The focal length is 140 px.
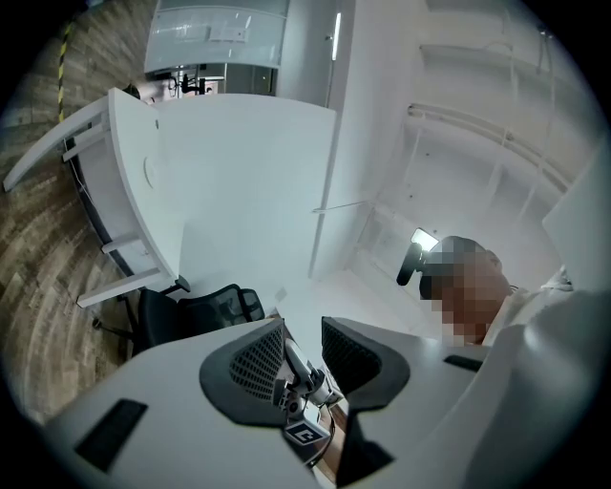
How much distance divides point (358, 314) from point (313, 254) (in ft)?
4.29

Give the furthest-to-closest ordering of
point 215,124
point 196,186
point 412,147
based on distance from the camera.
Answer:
point 412,147 → point 196,186 → point 215,124

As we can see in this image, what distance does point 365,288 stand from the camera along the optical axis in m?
2.64

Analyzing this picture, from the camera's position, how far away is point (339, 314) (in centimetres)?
221.2

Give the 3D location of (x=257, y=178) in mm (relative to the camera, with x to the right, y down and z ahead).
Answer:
(-412, -574, 1125)

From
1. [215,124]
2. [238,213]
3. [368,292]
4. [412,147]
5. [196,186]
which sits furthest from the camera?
[368,292]

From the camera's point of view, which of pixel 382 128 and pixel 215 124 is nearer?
pixel 215 124

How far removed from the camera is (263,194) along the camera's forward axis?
124.4 centimetres

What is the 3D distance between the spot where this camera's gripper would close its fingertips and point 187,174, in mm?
1238

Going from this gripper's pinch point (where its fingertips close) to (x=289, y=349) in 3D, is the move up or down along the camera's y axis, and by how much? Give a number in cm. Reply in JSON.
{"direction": "down", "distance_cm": 13.3}

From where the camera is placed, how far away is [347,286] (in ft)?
8.67

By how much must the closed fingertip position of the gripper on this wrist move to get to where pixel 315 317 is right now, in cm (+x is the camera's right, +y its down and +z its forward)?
(14.4, 108.5, 202.3)

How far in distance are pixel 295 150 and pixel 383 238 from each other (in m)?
2.00

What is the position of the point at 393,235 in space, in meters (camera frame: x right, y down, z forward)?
(1.458, -0.169, 2.173)

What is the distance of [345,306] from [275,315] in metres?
1.19

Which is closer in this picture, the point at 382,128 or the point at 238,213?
the point at 238,213

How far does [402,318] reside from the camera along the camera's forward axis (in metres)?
2.19

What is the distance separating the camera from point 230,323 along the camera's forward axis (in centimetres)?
111.3

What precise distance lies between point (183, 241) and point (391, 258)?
2861 millimetres

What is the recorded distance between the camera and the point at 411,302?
2.05 meters

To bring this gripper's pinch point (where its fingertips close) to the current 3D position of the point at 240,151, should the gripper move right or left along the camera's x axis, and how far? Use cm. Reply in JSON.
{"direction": "left", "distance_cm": 50.7}

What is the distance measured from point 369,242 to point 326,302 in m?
1.34

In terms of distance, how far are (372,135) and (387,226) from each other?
4.583ft

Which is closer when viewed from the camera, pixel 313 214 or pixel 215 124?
pixel 215 124

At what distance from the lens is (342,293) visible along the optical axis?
2509mm

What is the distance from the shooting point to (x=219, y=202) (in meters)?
1.06

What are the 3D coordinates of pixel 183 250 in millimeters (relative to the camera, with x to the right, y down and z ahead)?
(-1105, 47, 1078)
